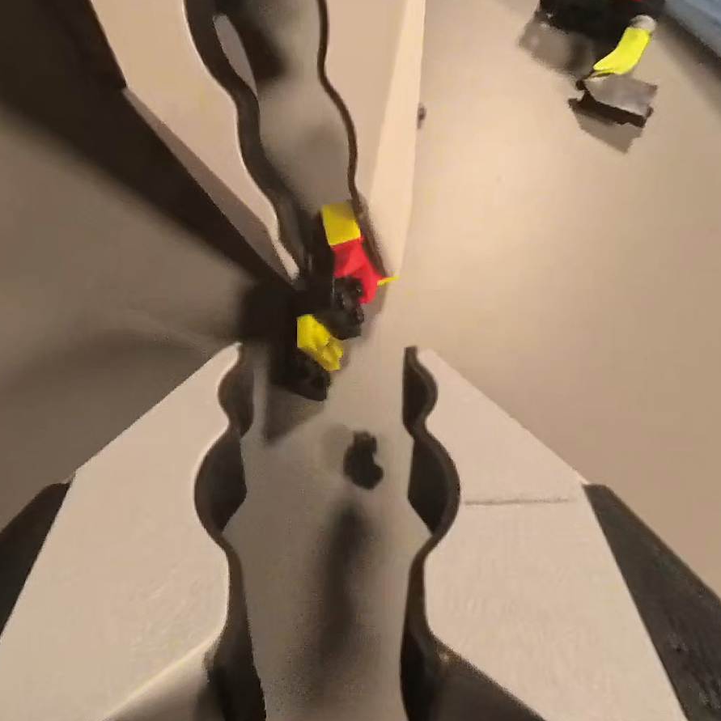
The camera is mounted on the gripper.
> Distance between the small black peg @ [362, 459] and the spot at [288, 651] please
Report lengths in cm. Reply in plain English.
I get 4.8 centimeters.
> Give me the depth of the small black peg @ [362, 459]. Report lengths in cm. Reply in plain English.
Roughly 16.2 centimeters.
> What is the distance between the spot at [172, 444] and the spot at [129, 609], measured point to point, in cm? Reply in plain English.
About 3.3 centimeters.
